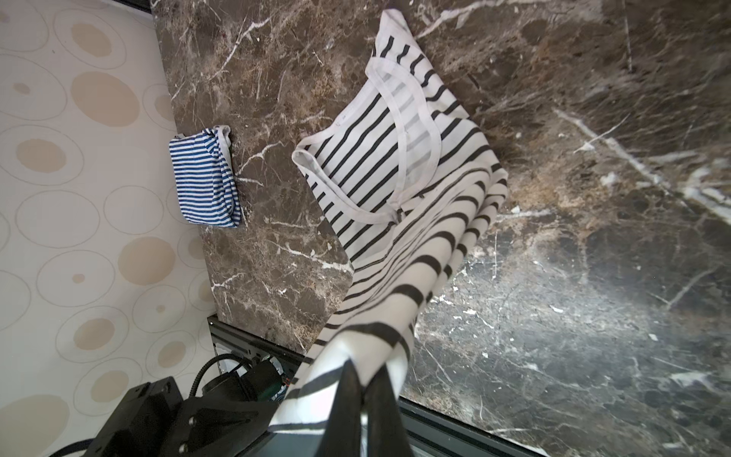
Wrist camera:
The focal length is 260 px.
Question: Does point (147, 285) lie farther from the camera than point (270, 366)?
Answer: yes

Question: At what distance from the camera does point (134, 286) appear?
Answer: 57.9 cm

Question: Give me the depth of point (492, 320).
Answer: 25.3 cm

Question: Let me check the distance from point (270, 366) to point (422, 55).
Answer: 53.1 cm

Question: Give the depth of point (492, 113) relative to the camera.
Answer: 22.1 cm

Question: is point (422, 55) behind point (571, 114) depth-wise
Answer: yes

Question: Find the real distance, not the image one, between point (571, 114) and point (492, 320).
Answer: 17.8 cm

